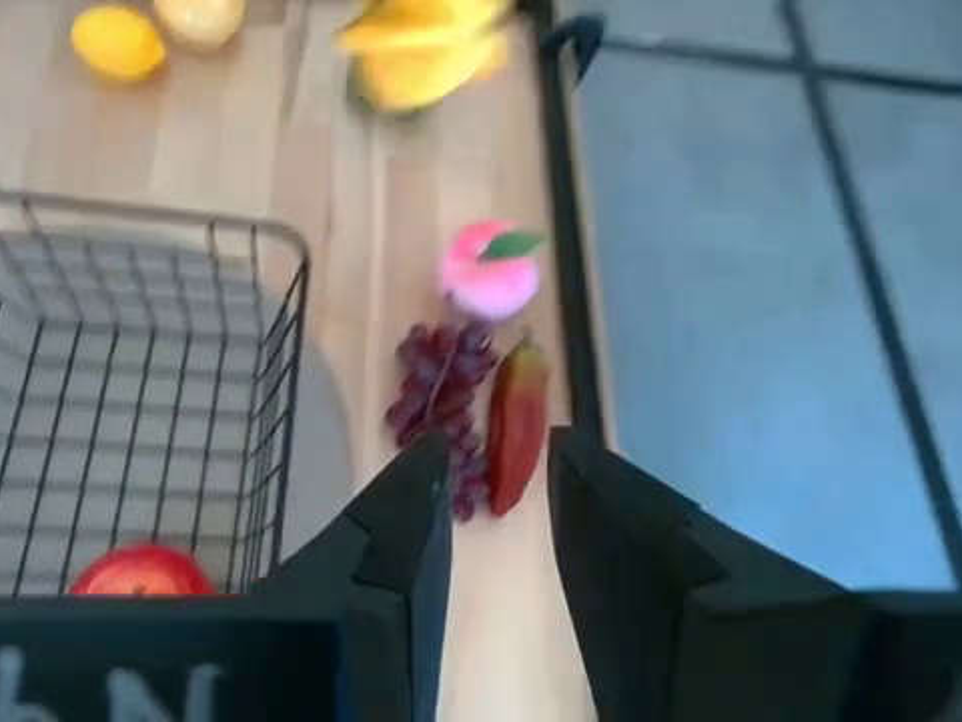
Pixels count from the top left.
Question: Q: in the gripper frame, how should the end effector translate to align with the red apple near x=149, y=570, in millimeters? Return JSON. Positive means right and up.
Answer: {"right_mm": -163, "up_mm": -178}

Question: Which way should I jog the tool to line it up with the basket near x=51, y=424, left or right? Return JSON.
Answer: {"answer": "left"}

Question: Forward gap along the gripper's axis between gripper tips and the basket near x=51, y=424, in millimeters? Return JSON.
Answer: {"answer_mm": 299}

